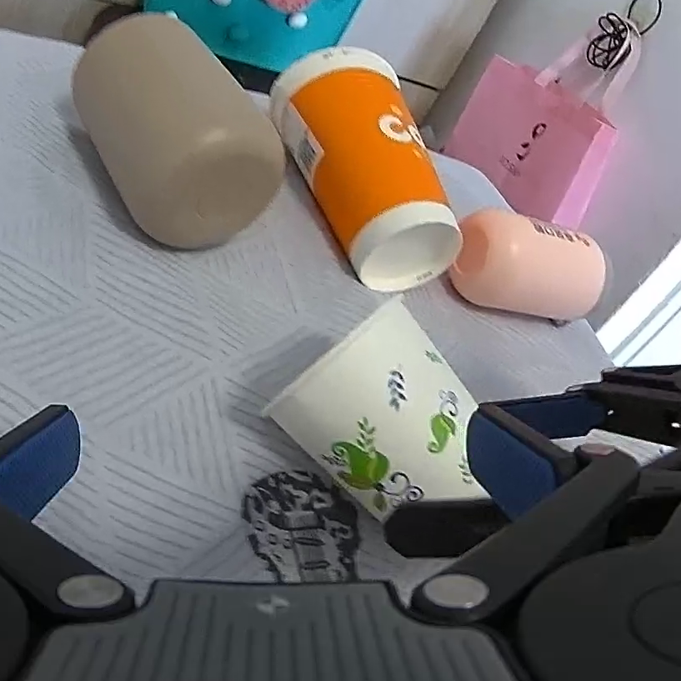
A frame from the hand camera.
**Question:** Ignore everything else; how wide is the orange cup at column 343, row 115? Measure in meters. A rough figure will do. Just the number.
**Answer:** 0.07

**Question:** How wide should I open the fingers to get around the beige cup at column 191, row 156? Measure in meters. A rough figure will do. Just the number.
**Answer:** 0.07

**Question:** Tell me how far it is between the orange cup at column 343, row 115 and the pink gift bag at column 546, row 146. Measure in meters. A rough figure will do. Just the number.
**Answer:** 0.74

